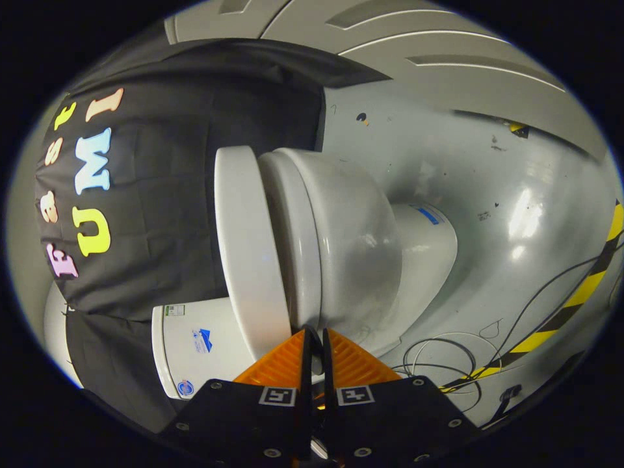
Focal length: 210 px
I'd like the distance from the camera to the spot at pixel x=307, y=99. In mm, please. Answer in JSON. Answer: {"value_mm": 853}
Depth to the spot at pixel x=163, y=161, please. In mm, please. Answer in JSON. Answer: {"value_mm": 753}
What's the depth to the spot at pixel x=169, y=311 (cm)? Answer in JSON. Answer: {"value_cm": 45.3}
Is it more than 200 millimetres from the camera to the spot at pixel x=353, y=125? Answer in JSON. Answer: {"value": true}
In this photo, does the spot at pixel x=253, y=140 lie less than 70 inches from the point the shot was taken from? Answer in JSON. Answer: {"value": true}
